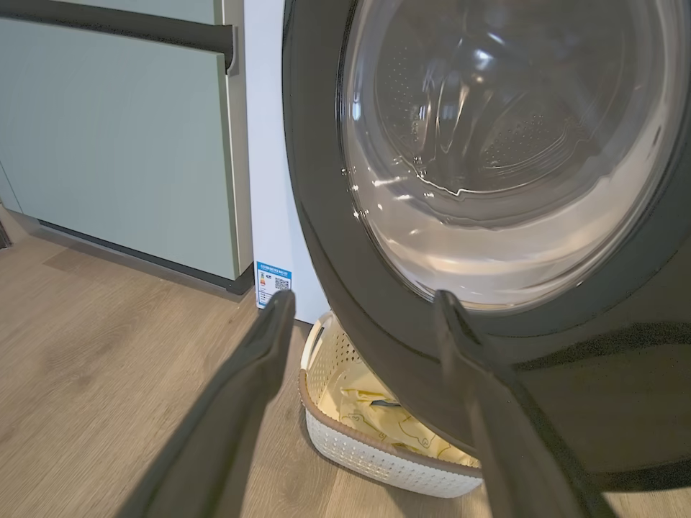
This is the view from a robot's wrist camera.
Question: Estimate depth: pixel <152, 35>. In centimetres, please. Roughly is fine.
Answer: About 45 centimetres from the camera.

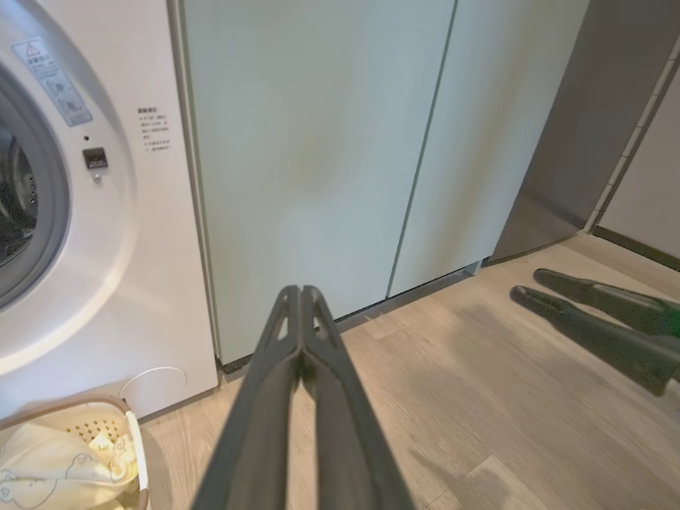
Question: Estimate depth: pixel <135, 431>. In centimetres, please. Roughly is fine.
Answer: About 44 centimetres from the camera.

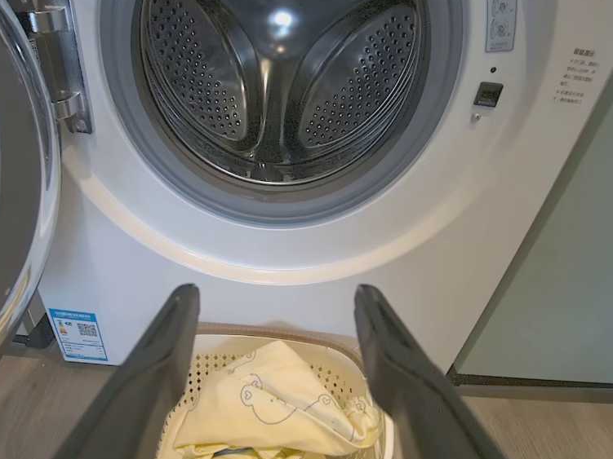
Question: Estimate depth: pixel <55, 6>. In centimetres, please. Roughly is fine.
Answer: About 33 centimetres from the camera.

